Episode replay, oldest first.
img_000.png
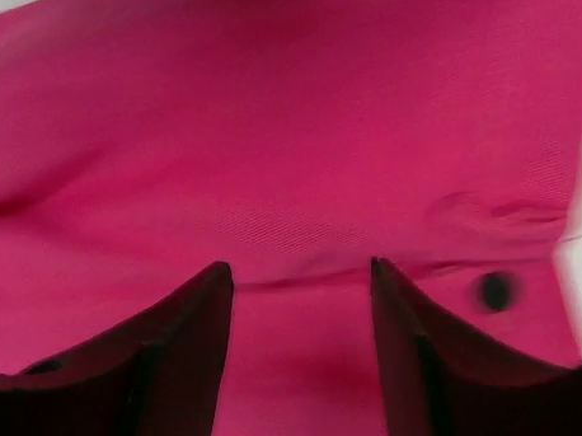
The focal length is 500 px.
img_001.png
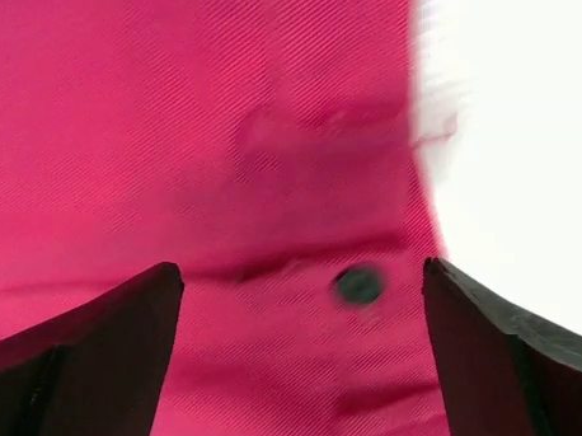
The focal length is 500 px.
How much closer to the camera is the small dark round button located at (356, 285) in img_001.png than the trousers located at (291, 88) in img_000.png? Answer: 44 millimetres
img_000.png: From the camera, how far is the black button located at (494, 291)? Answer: 249 millimetres
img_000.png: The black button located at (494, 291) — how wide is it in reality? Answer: 16 millimetres
